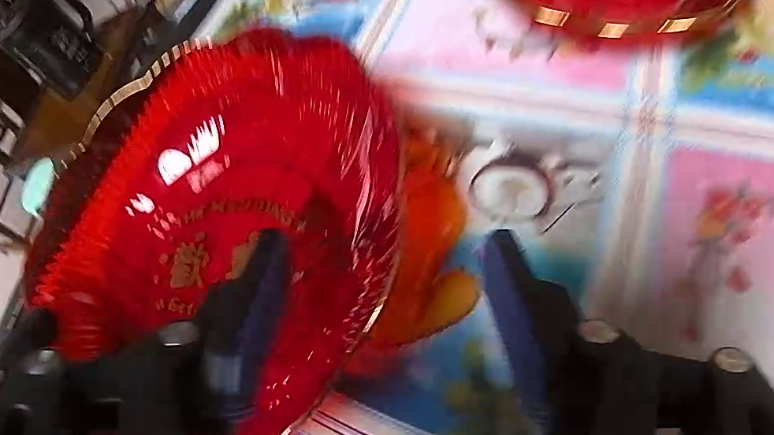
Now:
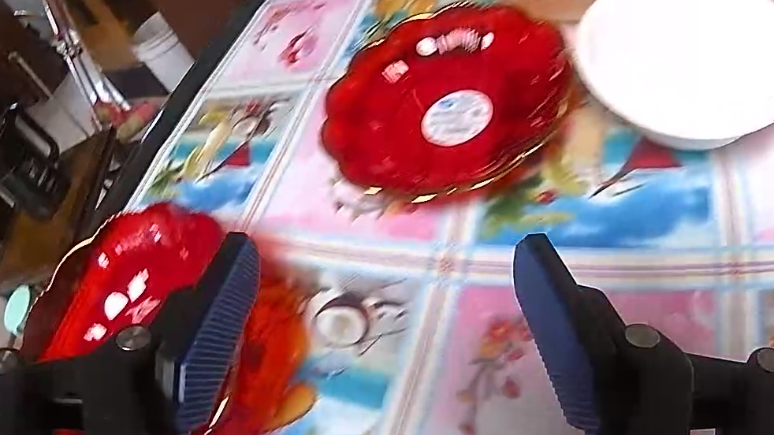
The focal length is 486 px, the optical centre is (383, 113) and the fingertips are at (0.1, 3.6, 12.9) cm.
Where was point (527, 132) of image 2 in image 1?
out of view
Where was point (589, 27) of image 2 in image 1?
out of view
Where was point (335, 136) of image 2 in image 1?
out of view
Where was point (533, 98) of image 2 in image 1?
out of view
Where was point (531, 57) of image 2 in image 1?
out of view
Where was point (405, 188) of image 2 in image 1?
[582, 26]
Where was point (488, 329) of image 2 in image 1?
[706, 203]
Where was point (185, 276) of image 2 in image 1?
[281, 122]
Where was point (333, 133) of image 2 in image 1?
out of view
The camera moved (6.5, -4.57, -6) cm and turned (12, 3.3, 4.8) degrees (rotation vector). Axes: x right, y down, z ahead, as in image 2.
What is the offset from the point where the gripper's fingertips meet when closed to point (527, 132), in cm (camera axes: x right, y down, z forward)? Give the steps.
Match in image 1: out of view, so can't triangulate
Estimated depth: about 25.8 cm
Right of the camera: about 7.9 cm
Down from the camera: about 1.0 cm
Offset = (right, down, depth) - fingertips = (7.9, 1.0, 25.8) - (0.1, 3.6, 12.9) = (7.8, -2.6, 12.9) cm
Between the fingers? no
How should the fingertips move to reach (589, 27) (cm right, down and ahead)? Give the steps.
Match in image 1: out of view, so can't triangulate
Estimated depth: about 24.9 cm
Right of the camera: about 11.4 cm
Down from the camera: about -4.8 cm
Offset = (right, down, depth) - fingertips = (11.4, -4.8, 24.9) - (0.1, 3.6, 12.9) = (11.3, -8.4, 12.0) cm
Between the fingers? no
